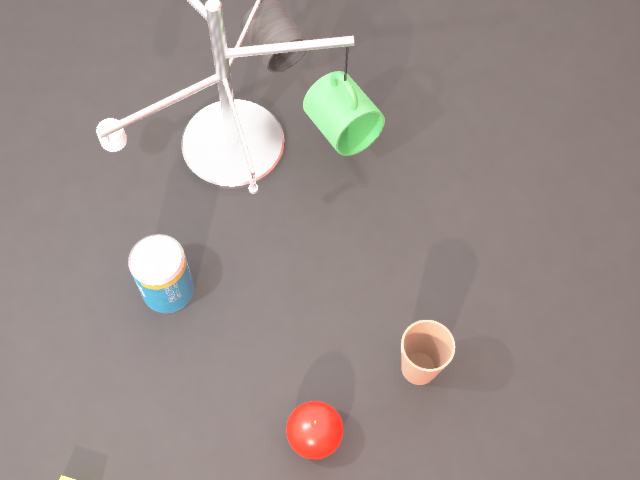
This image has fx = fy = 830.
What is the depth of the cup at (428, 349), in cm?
111.1
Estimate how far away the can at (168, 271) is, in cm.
106.1
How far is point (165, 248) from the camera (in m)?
1.10
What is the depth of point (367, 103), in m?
1.17
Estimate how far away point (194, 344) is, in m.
1.16
